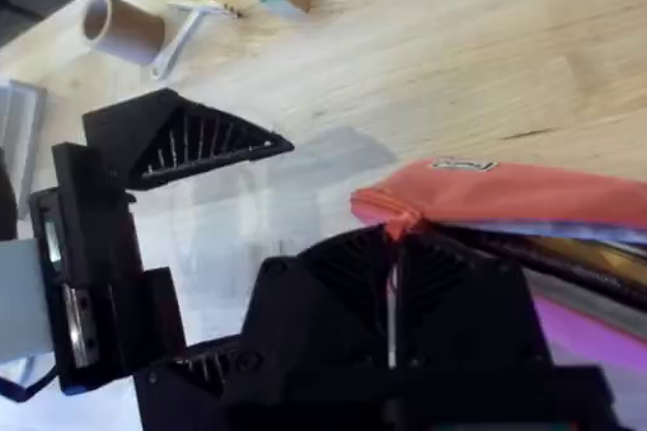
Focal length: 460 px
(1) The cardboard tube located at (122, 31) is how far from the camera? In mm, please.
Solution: 482
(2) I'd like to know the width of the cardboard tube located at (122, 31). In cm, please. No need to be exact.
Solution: 6
